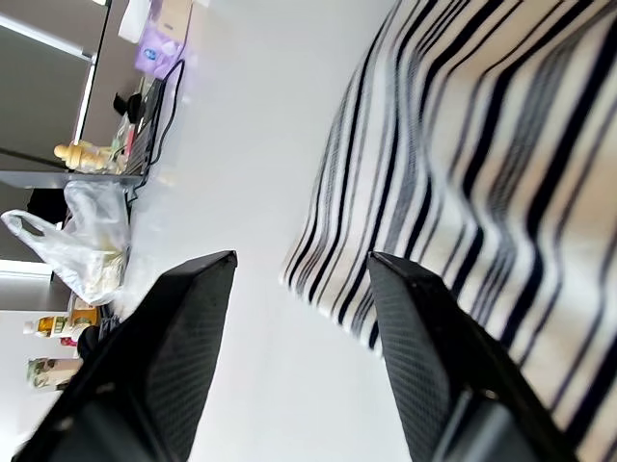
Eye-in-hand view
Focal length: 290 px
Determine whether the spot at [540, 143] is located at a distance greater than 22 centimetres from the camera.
No.
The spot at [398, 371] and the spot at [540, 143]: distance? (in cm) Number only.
8.5
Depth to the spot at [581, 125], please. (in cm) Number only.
8.5
